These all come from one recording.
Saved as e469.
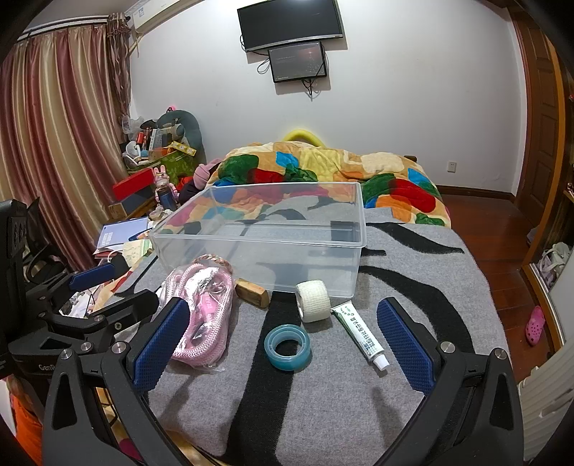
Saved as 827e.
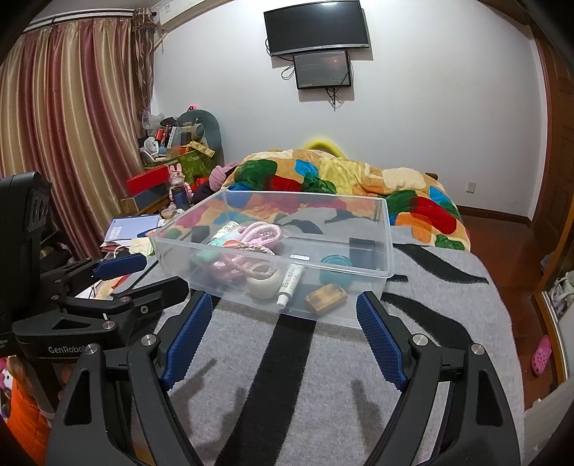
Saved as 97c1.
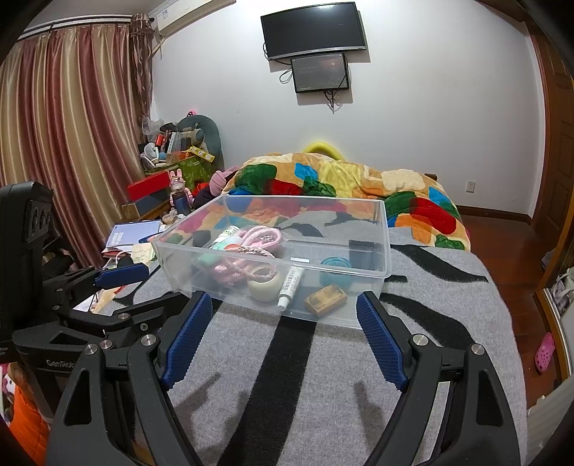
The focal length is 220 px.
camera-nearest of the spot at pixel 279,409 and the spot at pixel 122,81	the spot at pixel 279,409
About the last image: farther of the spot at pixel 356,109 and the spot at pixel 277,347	the spot at pixel 356,109
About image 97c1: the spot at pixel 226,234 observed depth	32.6 cm
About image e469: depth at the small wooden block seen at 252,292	22.3 cm
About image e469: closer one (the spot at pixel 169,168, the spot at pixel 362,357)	the spot at pixel 362,357
